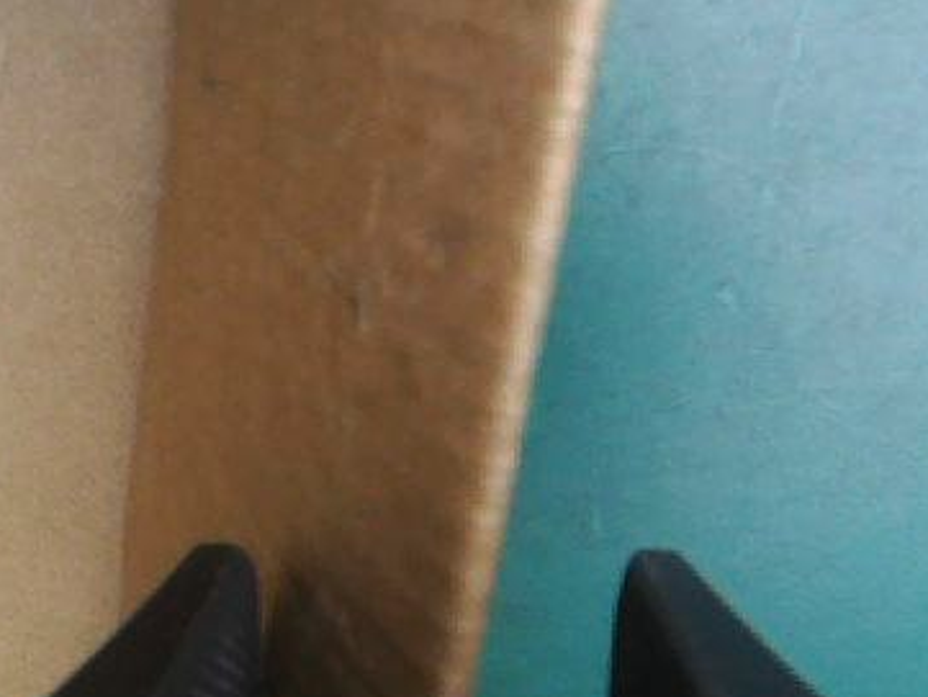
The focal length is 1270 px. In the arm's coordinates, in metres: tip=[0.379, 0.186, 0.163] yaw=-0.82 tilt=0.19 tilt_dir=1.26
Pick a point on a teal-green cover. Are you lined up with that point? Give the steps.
Teal-green cover: pixel (895, 353)
Where the gripper would land: (435, 639)
Offset right in the image ≈ 0.063 m
Offset up in the image ≈ 0.012 m
Image right, in the arm's axes = (cos(yaw), sin(yaw)) = (cos(-0.82), sin(-0.82)) = (0.682, -0.731)
Image up, in the arm's axes = (-sin(yaw), cos(yaw)) = (0.731, 0.682)
Move = offset right × image right + offset up × image up = 0.063 × (0.682, -0.731) + 0.012 × (0.731, 0.682) = (0.052, -0.038) m
Target = tip + move = (0.379, 0.186) + (0.052, -0.038) = (0.431, 0.148) m
Length of the move = √(0.052² + (-0.038)²) = 0.064 m
Lined up (within 0.02 m)? 0.064 ≥ 0.02, so no
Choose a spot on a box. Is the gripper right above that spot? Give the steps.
Box: pixel (91, 145)
Where the gripper would land: (435, 639)
Offset right in the image ≈ -0.057 m
Offset up in the image ≈ 0.041 m
Image right, in the arm's axes = (cos(yaw), sin(yaw)) = (cos(-0.82), sin(-0.82)) = (0.682, -0.731)
Image up, in the arm's axes = (-sin(yaw), cos(yaw)) = (0.731, 0.682)
Move = offset right × image right + offset up × image up = -0.057 × (0.682, -0.731) + 0.041 × (0.731, 0.682) = (-0.009, 0.070) m
Target = tip + move = (0.379, 0.186) + (-0.009, 0.070) = (0.370, 0.256) m
Length of the move = √((-0.009)² + 0.070²) = 0.071 m
Lined up (within 0.02 m)? 0.071 ≥ 0.02, so no
